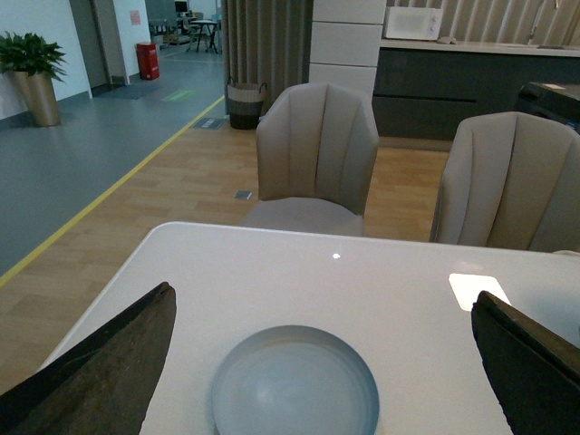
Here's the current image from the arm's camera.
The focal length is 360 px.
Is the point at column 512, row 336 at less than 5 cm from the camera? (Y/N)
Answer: N
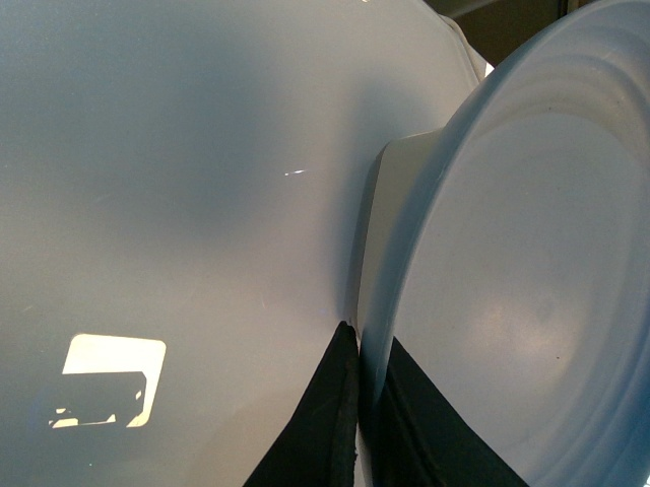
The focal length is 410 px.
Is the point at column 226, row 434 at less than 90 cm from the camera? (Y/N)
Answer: Y
